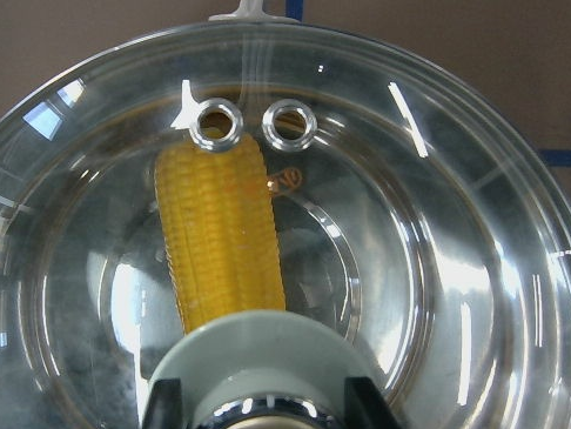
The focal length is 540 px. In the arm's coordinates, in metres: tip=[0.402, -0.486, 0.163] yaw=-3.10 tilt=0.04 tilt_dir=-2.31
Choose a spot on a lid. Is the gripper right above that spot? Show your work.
Lid: pixel (431, 241)
Spot straight below the gripper: (262, 407)
Error right in the picture ≈ 0.086 m
Error up in the picture ≈ 0.036 m
Picture right, in the arm's axes = (cos(yaw), sin(yaw)) = (cos(-3.10), sin(-3.10)) = (-0.999, -0.042)
Picture up, in the arm's axes = (-sin(yaw), cos(yaw)) = (0.042, -0.999)
Move = error right × picture right + error up × picture up = 0.086 × (-0.999, -0.042) + 0.036 × (0.042, -0.999) = (-0.084, -0.040) m
Goal = tip + move = (0.402, -0.486) + (-0.084, -0.040) = (0.318, -0.526) m
Length of the move = √((-0.084)² + (-0.040)²) = 0.093 m
Lined up (within 0.02 m)? 0.093 ≥ 0.02, so no
